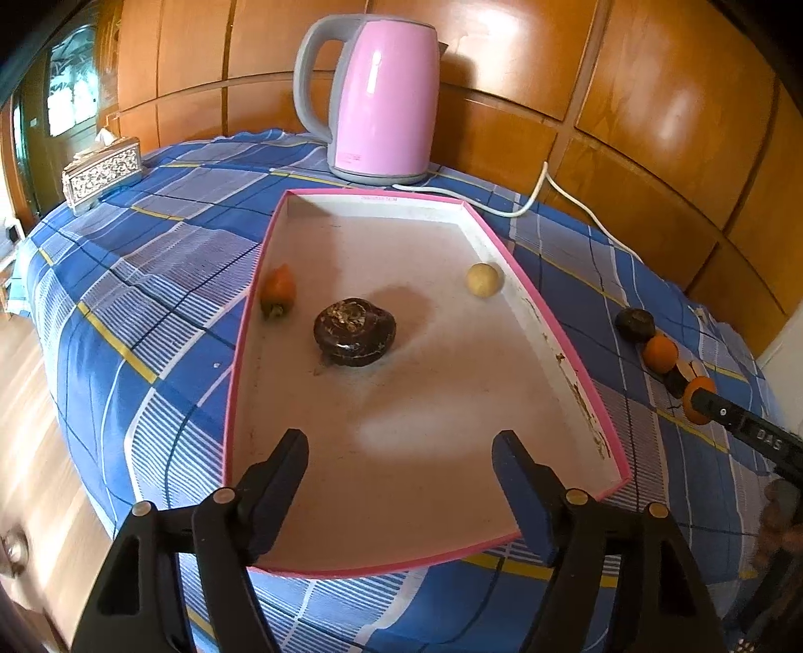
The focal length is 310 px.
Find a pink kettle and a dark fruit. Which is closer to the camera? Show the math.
Pink kettle: pixel (383, 103), depth ~ 27.9 cm
Dark fruit: pixel (352, 332), depth ~ 15.6 cm
Comparison: 15.6 < 27.9
Closer: dark fruit
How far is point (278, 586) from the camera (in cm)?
11.0
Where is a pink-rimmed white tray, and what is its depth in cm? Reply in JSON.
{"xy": [400, 488], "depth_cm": 13.1}
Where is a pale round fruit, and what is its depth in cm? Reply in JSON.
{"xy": [483, 277], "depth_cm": 22.0}
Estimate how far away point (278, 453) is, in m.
0.089
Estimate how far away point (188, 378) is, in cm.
14.4
